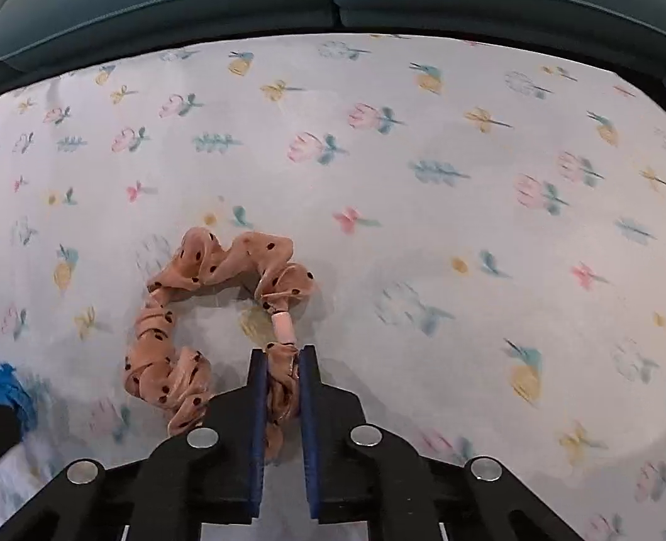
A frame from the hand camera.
[request] Depth reading at the point at column 552, row 38?
[reply] 0.507 metres
[request] Give me the direct distance from the point at column 302, row 279 to the point at column 156, row 481.
[reply] 0.082 metres
[request] Less than 0.03 metres between the lens and the point at column 156, row 481?
[reply] no
[request] I need to know: is the point at column 112, row 4 nearer the camera than the point at column 302, row 279 is?
[reply] no
[request] If you stretched a string from the point at column 552, row 38 straight to the point at column 450, row 377, how long would it be?
[reply] 0.675 metres
